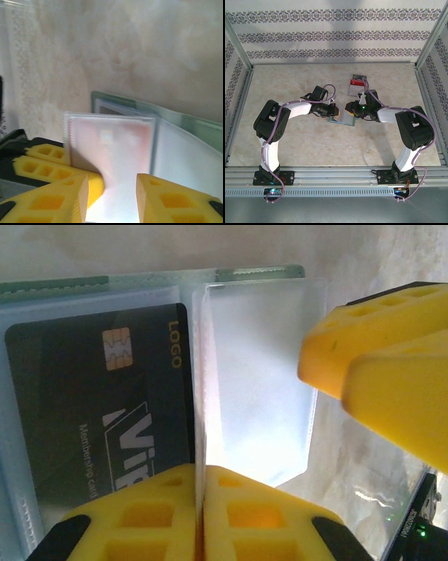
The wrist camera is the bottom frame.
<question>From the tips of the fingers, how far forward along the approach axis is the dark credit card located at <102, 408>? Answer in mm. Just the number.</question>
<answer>7</answer>
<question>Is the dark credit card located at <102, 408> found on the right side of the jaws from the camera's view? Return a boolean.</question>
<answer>False</answer>
